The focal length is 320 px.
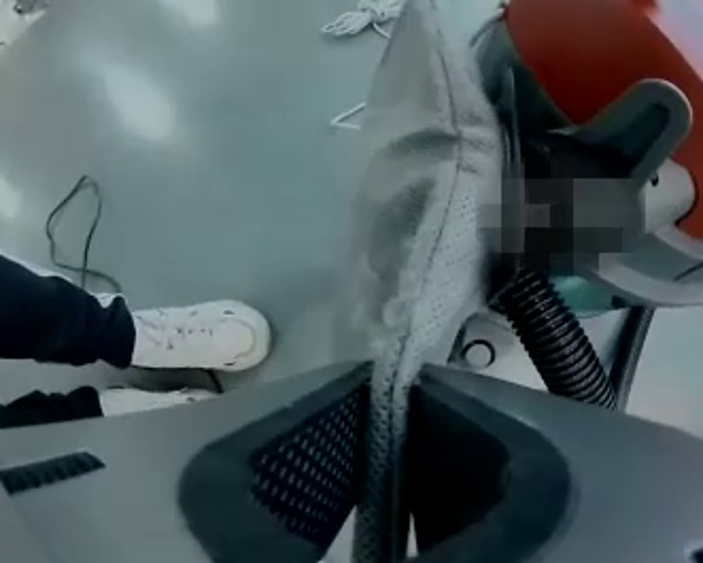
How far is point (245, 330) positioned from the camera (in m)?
0.455

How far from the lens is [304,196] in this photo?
0.516 metres

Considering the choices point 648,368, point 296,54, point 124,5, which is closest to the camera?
point 648,368

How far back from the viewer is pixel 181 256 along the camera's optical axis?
0.517 metres

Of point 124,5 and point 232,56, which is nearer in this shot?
point 232,56

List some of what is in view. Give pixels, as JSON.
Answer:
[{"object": "vacuum cleaner", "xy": [674, 71]}]

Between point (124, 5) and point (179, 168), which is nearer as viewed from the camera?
point (179, 168)

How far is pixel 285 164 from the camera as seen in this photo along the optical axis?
1.742 ft

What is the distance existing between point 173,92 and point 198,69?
0.267 feet

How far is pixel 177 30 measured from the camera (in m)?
0.657

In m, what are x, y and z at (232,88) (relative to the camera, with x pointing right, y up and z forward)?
(-0.262, 0.392, 0.583)

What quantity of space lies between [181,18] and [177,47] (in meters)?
0.154

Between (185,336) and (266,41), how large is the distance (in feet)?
2.130

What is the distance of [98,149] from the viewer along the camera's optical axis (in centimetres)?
58.6

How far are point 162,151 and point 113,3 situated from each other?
87.7 cm

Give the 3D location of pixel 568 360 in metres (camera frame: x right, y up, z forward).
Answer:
(0.127, -0.053, 0.172)

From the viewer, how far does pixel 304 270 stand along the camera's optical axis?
0.493 metres

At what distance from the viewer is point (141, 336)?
1.295 ft
